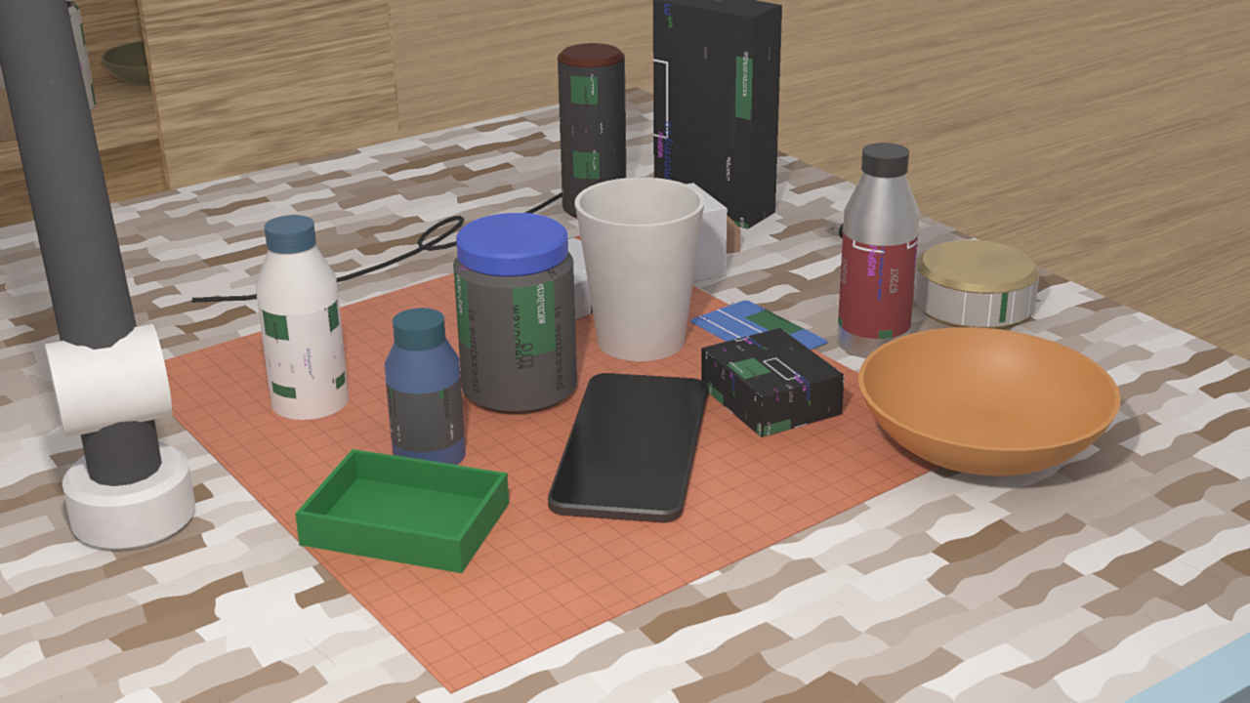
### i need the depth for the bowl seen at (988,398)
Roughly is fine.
About 99 centimeters.

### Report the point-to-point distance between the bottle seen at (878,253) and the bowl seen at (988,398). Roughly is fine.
Roughly 12 centimeters.

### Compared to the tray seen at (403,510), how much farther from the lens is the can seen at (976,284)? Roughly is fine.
Roughly 18 centimeters.

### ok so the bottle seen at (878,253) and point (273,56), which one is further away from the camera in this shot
My answer is point (273,56).

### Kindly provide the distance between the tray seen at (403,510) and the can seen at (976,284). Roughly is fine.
About 43 centimeters apart.

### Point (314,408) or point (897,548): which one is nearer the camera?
Closer: point (897,548)

